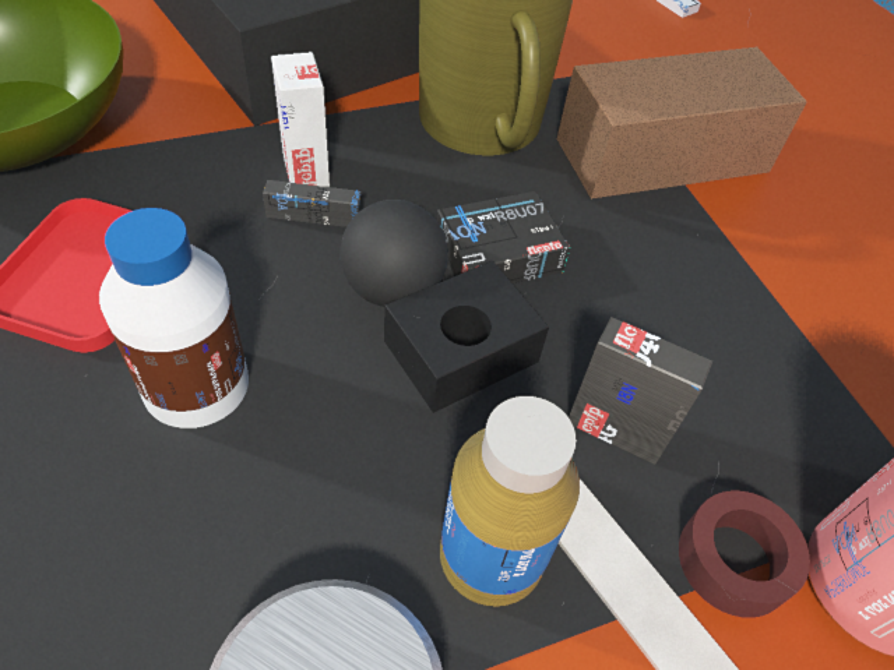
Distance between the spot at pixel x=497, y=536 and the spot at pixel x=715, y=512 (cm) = 12.2
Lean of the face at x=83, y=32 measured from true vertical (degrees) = 31
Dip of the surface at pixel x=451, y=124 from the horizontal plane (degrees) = 87
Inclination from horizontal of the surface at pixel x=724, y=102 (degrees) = 1
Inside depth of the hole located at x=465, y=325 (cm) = 2.2
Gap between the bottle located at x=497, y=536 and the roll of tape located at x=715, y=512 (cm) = 6.1
